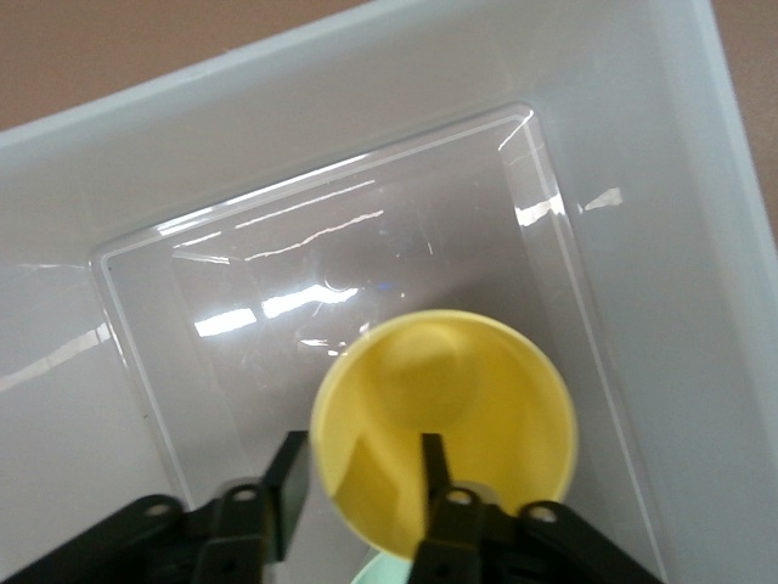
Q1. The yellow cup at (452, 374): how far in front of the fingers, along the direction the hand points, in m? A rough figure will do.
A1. 0.04 m ahead.

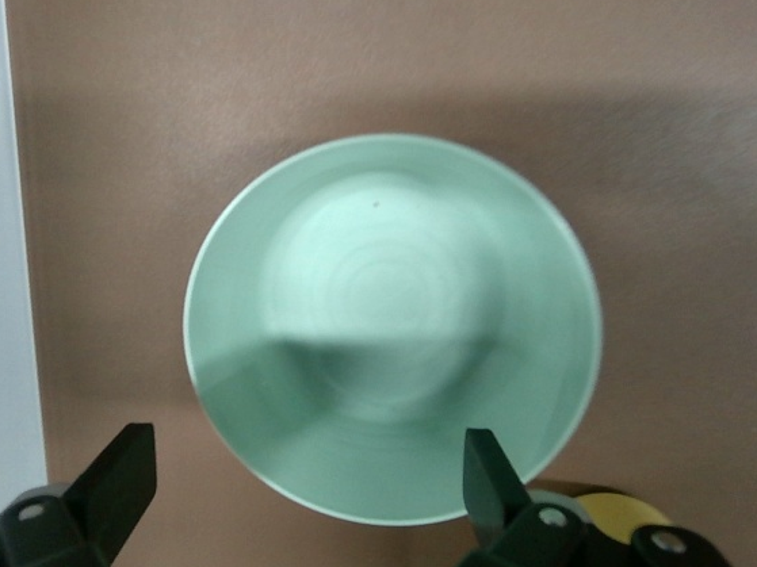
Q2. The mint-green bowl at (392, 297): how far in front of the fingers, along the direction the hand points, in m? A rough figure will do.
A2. 0.03 m ahead.

